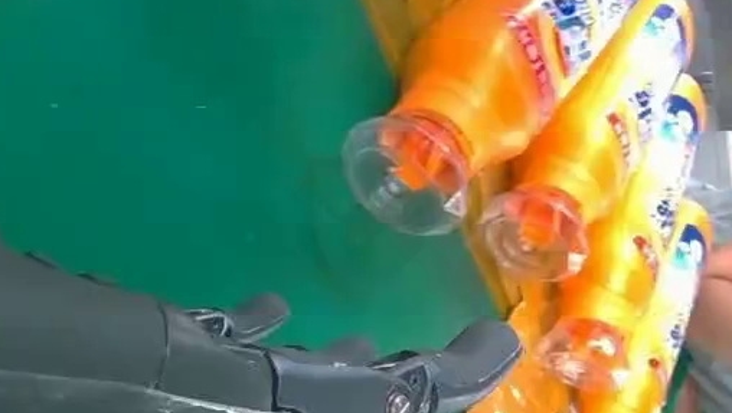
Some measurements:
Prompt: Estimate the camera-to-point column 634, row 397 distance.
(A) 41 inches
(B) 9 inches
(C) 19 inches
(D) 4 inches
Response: C

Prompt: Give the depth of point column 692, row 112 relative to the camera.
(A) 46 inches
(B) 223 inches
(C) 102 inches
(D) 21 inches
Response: D

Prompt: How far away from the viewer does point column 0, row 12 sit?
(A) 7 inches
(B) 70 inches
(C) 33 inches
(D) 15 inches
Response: A

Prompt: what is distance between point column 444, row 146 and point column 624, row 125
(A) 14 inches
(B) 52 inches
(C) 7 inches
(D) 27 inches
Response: C

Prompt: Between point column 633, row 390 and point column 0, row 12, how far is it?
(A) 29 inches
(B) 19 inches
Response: B

